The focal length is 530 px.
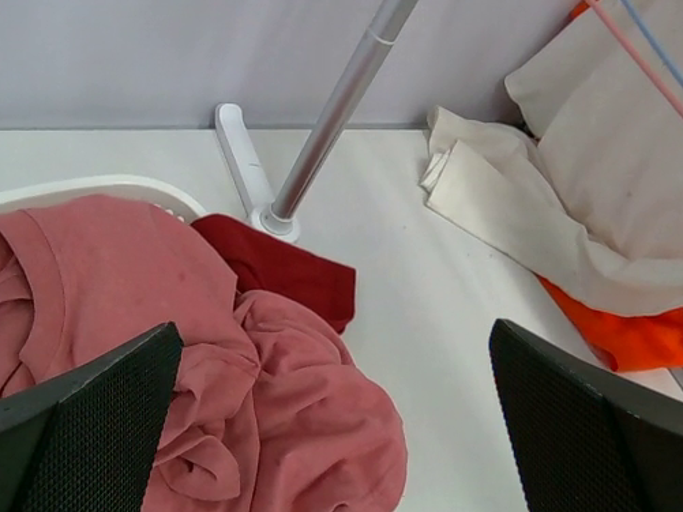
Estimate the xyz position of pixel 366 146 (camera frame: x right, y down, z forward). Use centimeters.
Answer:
(3.3, -14.9, 72.9)

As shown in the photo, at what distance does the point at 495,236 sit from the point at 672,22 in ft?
1.051

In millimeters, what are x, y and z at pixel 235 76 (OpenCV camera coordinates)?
(-124, -208, 622)

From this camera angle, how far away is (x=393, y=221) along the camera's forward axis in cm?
65.9

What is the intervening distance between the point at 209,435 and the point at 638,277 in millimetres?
524

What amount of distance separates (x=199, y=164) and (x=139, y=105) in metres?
0.093

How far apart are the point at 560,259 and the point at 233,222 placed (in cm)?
46.1

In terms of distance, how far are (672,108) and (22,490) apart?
0.726 metres

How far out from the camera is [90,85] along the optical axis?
0.555 metres

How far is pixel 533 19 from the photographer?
74.3cm

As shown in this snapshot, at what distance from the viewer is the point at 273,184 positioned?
622 millimetres

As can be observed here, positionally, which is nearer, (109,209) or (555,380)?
(555,380)

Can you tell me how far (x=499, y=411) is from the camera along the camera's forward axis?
543 millimetres

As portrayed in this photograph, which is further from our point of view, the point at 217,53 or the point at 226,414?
the point at 217,53

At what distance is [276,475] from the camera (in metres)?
0.347

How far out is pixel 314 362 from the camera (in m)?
0.387

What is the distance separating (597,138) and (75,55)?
0.635m

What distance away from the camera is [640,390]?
0.311ft

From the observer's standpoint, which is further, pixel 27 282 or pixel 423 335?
pixel 423 335

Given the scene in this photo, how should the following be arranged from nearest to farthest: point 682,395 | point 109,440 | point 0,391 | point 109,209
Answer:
point 109,440 < point 0,391 < point 109,209 < point 682,395

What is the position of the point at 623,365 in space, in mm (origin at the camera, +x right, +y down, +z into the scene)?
(342, 133, 640)

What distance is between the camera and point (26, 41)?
494 millimetres

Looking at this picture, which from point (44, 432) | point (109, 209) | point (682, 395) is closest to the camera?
point (44, 432)
